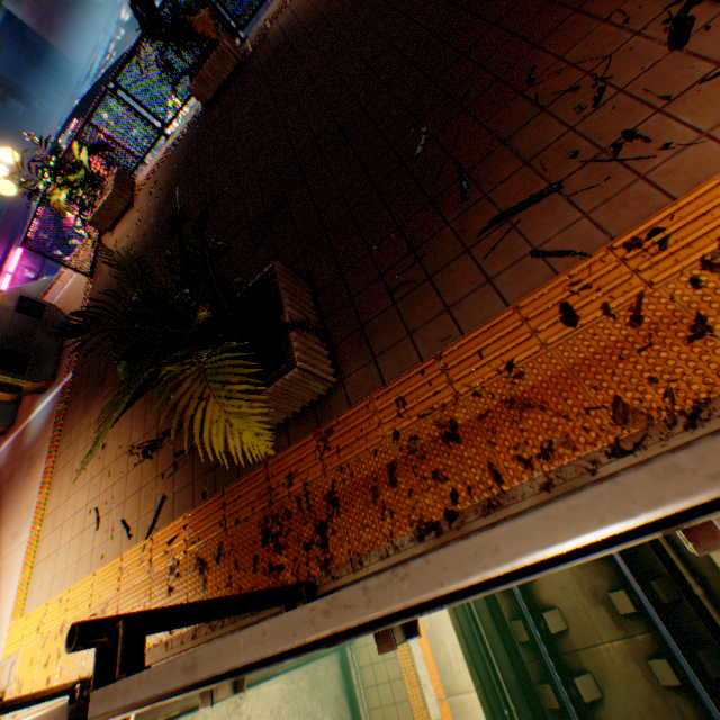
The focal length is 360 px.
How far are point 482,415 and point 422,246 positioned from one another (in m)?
1.28

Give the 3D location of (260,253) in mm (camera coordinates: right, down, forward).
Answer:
(-1061, -1133, 3838)

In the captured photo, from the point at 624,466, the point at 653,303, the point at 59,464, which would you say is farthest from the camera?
the point at 59,464

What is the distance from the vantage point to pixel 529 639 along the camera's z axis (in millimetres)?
7312

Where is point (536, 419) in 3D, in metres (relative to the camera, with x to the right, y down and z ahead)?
(0.84, 0.28, 1.72)

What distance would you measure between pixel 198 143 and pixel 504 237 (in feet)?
21.7

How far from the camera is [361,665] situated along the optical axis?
308 inches

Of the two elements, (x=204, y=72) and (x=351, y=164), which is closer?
(x=351, y=164)

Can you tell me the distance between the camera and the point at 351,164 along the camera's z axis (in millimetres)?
3402

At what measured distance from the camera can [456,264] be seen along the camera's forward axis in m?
2.31

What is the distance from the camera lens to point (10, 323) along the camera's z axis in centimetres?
656

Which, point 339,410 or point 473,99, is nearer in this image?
point 339,410

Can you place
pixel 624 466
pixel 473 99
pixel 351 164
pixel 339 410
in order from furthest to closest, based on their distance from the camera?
1. pixel 351 164
2. pixel 473 99
3. pixel 339 410
4. pixel 624 466

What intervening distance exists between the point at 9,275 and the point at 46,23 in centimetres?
3282

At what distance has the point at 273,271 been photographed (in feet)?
8.83

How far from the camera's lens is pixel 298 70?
16.3 feet

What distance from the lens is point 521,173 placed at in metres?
2.26

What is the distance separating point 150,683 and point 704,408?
209cm

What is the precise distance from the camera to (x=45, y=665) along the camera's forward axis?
138 inches

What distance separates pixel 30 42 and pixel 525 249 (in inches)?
2994

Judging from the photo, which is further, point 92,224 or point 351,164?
point 92,224

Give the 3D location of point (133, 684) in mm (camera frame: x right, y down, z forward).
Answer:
(-660, 946, 1049)

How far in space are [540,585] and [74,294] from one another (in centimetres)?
1197
